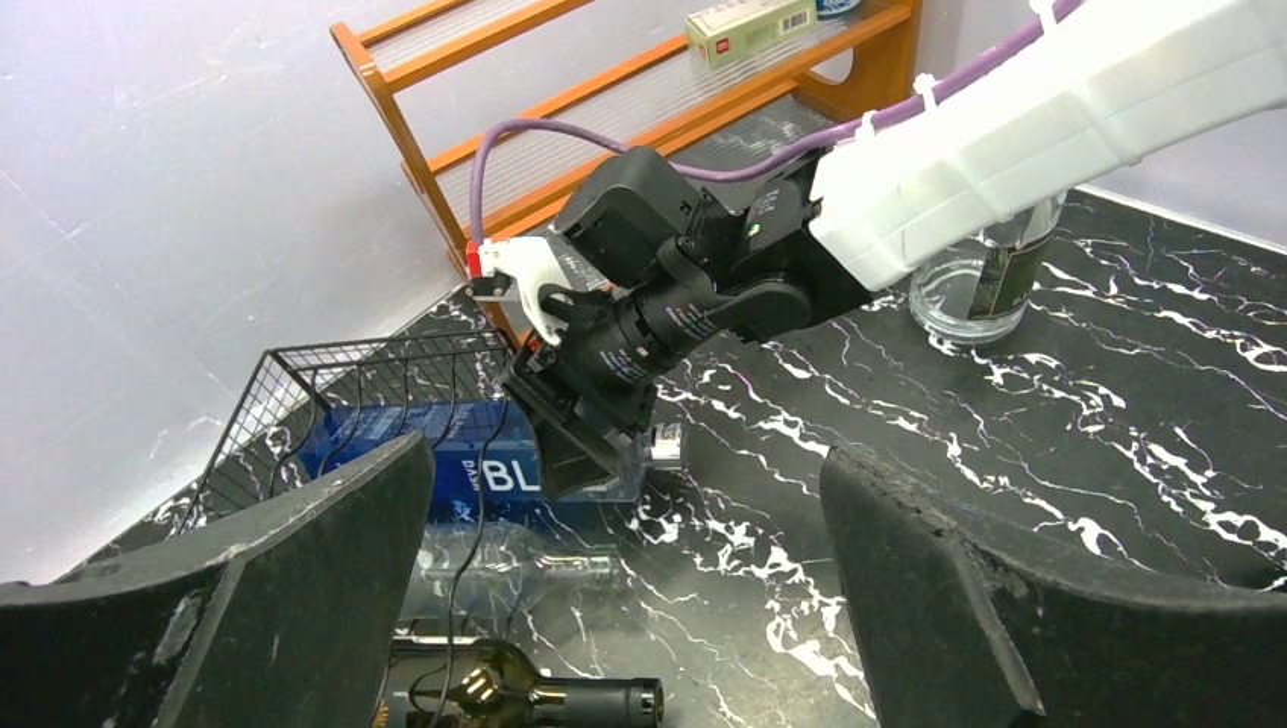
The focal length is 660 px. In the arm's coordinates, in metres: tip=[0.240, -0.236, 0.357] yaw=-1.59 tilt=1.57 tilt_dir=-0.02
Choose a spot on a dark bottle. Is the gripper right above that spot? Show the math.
Dark bottle: pixel (503, 696)
Where the gripper would land: below the image
Error right in the image ≈ -0.125 m
Error up in the image ≈ 0.017 m
Image right, in the arm's axes = (cos(yaw), sin(yaw)) = (cos(-1.59), sin(-1.59)) = (-0.019, -1.000)
Image up, in the arm's axes = (-sin(yaw), cos(yaw)) = (1.000, -0.019)
Move = error right × image right + error up × image up = -0.125 × (-0.019, -1.000) + 0.017 × (1.000, -0.019) = (0.019, 0.125) m
Target = tip + move = (0.240, -0.236) + (0.019, 0.125) = (0.259, -0.111) m
Length of the move = √(0.019² + 0.125²) = 0.126 m
Lined up (within 0.02 m)? 0.126 ≥ 0.02, so no
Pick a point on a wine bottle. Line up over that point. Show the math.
Wine bottle: pixel (524, 567)
Where the gripper would land: below the image
Error right in the image ≈ -0.145 m
Error up in the image ≈ 0.126 m
Image right, in the arm's axes = (cos(yaw), sin(yaw)) = (cos(-1.59), sin(-1.59)) = (-0.019, -1.000)
Image up, in the arm's axes = (-sin(yaw), cos(yaw)) = (1.000, -0.019)
Move = error right × image right + error up × image up = -0.145 × (-0.019, -1.000) + 0.126 × (1.000, -0.019) = (0.129, 0.143) m
Target = tip + move = (0.240, -0.236) + (0.129, 0.143) = (0.369, -0.093) m
Length of the move = √(0.129² + 0.143²) = 0.193 m
Lined up already (within 0.02 m)? 0.193 ≥ 0.02, so no
